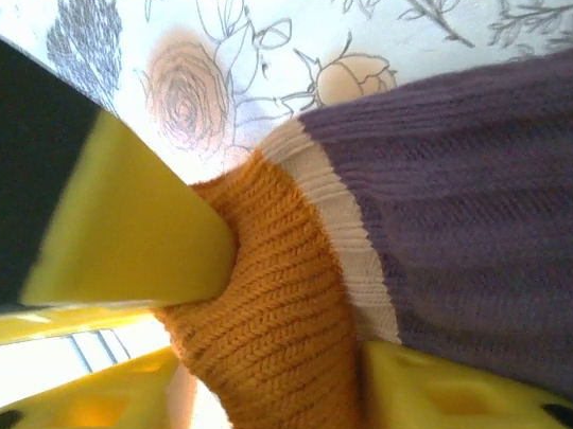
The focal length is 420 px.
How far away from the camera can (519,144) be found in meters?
0.063

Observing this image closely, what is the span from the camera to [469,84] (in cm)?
6.8

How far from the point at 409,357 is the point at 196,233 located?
0.158ft

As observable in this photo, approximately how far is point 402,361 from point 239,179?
0.052 meters

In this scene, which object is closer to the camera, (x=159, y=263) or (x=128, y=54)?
(x=159, y=263)

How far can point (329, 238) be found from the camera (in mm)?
89

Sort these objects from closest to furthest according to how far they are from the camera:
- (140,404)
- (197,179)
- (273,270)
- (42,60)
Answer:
(140,404), (273,270), (197,179), (42,60)

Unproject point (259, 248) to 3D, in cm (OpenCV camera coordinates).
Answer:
(-0.6, 0.7, 8.9)

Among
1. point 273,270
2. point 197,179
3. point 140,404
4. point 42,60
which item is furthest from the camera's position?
point 42,60

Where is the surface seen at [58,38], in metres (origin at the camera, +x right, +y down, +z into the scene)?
(-0.092, -0.071, 0.161)

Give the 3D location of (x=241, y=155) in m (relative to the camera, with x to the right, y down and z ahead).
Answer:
(-0.012, -0.016, 0.113)

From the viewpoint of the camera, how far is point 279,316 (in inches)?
3.25

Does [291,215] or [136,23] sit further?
[136,23]

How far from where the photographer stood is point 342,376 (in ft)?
0.288

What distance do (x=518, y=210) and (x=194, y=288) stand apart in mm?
57

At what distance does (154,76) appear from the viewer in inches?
5.08

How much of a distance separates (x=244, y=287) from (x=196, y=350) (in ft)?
0.052

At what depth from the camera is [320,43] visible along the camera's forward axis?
0.091 metres

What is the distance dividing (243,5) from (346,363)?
8.8 cm

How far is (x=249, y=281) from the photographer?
0.283 feet

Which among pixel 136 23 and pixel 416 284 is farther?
pixel 136 23

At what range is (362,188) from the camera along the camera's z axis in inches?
3.22

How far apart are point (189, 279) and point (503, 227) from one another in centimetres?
5.5
